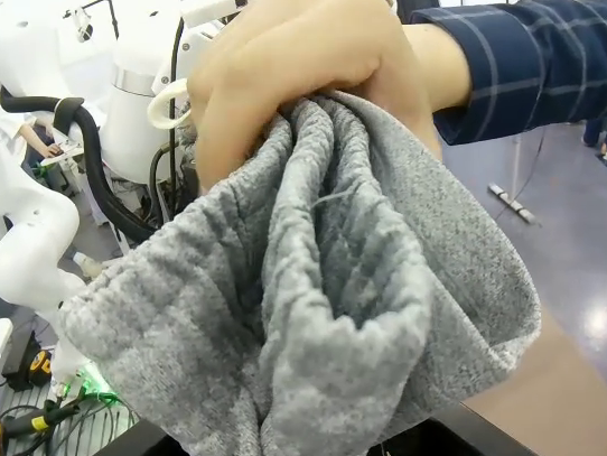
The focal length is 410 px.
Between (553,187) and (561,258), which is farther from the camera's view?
(553,187)

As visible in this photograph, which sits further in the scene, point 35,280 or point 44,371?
point 44,371

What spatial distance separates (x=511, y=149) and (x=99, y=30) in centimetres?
316.8

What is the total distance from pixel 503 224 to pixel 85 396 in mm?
2259

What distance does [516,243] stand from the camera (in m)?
2.051

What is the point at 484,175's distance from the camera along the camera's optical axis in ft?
9.023

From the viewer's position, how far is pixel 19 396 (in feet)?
2.357

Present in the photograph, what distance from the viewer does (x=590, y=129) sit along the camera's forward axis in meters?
2.731

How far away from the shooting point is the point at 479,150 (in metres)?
3.098

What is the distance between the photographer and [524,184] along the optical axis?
2550mm

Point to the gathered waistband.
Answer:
(329, 314)

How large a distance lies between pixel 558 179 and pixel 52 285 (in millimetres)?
3010

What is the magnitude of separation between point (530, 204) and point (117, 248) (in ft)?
9.042

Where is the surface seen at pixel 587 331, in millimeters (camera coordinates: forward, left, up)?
(1456, -1257, -465)

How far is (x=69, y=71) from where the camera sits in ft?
6.943

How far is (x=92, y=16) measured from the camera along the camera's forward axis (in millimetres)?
1965

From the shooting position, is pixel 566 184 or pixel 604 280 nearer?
pixel 604 280

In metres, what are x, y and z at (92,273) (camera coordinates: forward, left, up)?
(2.279, 1.310, -0.286)
